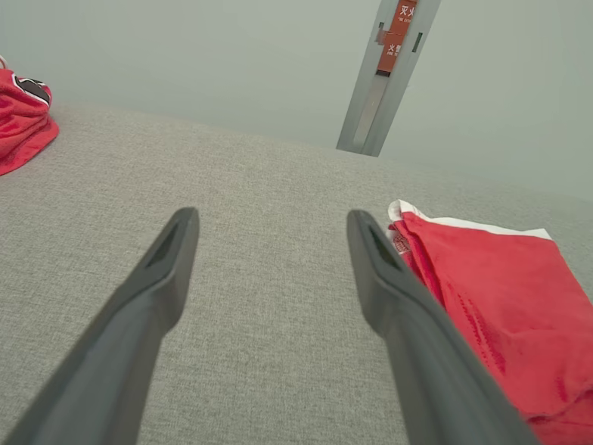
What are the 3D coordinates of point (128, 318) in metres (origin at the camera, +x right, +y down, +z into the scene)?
(-0.031, 0.018, 0.068)

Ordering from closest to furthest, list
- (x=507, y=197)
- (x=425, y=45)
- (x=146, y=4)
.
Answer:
1. (x=507, y=197)
2. (x=146, y=4)
3. (x=425, y=45)

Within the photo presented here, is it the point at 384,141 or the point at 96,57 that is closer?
the point at 96,57

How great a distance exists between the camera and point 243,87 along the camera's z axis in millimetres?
713

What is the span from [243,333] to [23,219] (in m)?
0.183

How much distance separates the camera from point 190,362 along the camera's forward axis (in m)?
0.204

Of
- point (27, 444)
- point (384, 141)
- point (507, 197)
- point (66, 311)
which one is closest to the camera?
point (27, 444)

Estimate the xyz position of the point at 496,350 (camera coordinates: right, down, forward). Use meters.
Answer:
(0.108, 0.069, 0.211)

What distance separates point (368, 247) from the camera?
91 mm

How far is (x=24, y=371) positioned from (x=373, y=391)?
188 millimetres

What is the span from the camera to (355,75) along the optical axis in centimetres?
71.6

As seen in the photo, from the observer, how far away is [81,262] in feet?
0.769

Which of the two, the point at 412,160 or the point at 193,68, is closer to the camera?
the point at 193,68

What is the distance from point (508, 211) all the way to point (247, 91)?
0.506 m

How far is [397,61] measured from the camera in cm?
70.5

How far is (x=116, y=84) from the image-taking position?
2.265 feet

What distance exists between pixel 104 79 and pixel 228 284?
63.8 centimetres

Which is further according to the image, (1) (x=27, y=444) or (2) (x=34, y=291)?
(2) (x=34, y=291)

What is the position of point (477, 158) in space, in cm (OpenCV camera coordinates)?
(39.7, -14.2, 83.8)

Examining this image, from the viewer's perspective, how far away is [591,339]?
23.4cm

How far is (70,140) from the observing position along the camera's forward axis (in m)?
0.350

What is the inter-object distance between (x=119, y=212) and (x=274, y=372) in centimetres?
17.0

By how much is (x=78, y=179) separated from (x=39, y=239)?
3.08 inches
